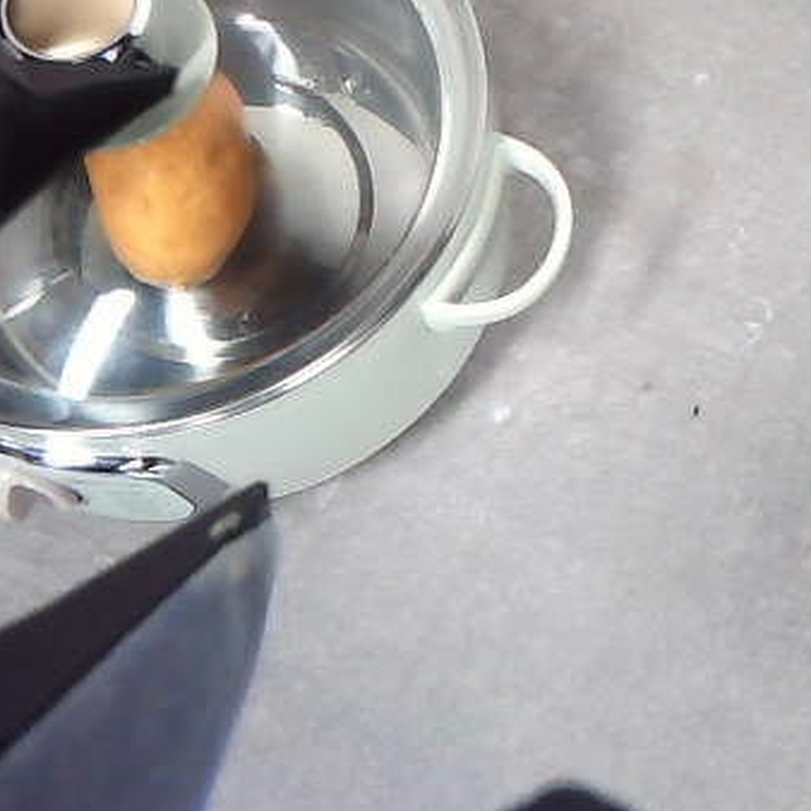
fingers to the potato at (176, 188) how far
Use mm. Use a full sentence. The gap from the gripper tips to the potato at (176, 188) is around 301 mm.
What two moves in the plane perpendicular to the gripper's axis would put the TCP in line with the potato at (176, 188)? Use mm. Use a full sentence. The sideways and vertical offset from the gripper's axis to the potato at (176, 188) is 136 mm to the left and 32 mm down.
